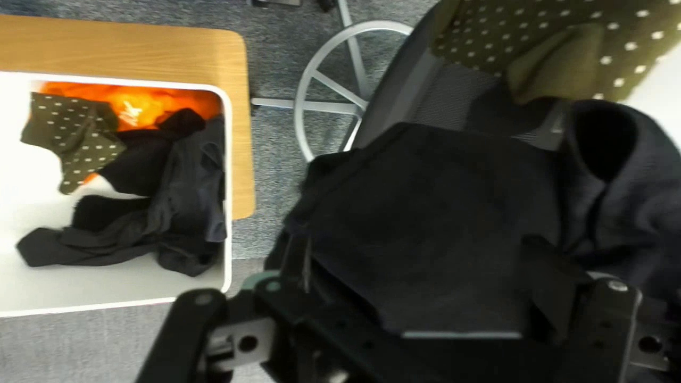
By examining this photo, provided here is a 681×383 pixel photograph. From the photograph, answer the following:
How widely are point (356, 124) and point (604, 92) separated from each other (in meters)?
1.012

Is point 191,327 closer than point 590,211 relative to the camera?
Yes

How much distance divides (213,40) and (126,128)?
7.14 inches

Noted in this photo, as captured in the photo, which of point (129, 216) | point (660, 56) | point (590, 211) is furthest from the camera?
point (129, 216)

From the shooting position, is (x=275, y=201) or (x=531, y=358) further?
(x=275, y=201)

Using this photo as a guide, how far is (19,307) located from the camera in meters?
0.485

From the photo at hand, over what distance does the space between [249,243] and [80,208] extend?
0.858m

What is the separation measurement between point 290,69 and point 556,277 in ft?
4.098

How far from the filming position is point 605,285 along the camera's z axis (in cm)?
11.6

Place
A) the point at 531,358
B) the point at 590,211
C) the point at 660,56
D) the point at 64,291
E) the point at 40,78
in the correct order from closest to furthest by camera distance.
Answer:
the point at 531,358
the point at 590,211
the point at 660,56
the point at 40,78
the point at 64,291

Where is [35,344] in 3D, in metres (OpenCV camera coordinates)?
(-1.056, 0.519, 1.344)

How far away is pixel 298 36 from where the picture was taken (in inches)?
49.14

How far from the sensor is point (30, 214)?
58.6cm

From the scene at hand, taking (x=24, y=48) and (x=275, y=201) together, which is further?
(x=275, y=201)

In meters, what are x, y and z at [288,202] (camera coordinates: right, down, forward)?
(-0.199, 0.034, 1.431)

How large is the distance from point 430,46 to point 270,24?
3.237 feet

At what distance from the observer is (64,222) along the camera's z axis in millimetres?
605

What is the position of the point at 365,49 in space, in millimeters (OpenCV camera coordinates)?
(79, -490, 1323)

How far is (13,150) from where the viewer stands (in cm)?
54.8

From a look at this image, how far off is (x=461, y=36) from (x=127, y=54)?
0.477 m

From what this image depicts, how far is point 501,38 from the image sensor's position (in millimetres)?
293

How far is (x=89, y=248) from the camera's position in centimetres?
57.9

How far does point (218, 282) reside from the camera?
0.568 meters
